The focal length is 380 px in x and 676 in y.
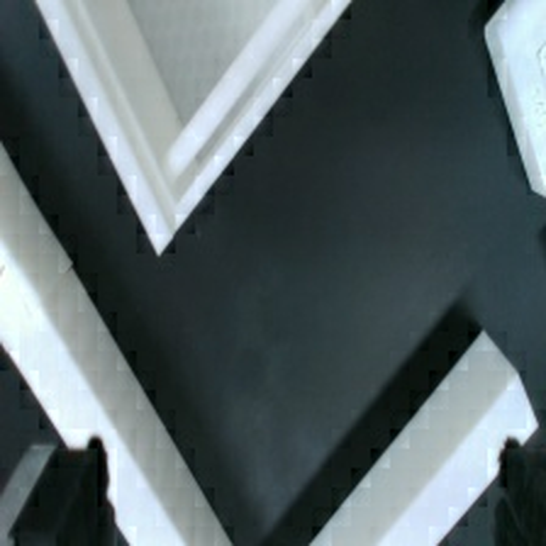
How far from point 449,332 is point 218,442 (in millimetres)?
130

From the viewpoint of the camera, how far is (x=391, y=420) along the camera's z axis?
21.4cm

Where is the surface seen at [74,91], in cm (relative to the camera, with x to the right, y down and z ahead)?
(-9.4, -4.6, 17.9)

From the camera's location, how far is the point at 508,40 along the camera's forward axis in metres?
0.17

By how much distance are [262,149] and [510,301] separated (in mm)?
139

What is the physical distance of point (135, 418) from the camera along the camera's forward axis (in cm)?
19.0

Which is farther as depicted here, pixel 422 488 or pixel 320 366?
pixel 320 366

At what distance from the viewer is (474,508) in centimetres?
22.7

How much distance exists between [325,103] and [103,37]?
9.8 centimetres

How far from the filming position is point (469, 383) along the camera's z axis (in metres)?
0.20

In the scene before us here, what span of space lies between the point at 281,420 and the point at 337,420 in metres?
0.03

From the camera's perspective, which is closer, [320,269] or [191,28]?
[191,28]

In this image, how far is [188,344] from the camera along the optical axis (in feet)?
0.66

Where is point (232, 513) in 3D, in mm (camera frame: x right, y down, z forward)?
(-25, 78, 219)

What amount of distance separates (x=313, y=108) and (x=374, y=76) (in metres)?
0.03

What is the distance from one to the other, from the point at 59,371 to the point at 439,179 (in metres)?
0.18

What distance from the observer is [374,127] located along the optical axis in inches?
7.37

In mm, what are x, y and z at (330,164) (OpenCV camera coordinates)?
(26, -29, 189)

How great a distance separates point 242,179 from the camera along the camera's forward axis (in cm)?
18.9

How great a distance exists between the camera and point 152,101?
15.1cm

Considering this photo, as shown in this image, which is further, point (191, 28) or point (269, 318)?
point (269, 318)
